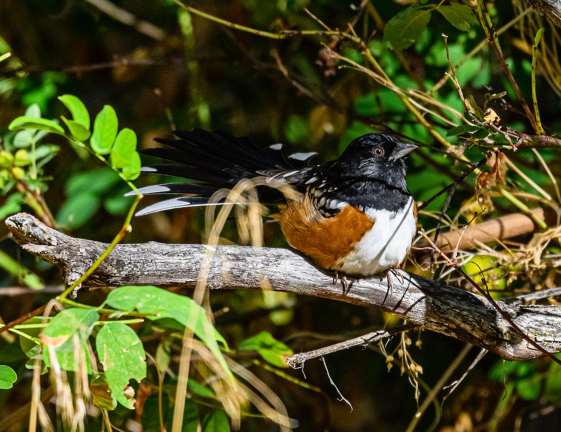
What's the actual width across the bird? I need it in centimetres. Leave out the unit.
6.9

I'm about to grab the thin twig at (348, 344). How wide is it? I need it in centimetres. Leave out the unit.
0.4

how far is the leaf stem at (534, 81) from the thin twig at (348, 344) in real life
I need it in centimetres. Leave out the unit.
19.6

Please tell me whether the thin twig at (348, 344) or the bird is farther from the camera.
bird

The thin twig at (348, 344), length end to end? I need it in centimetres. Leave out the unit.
8.5

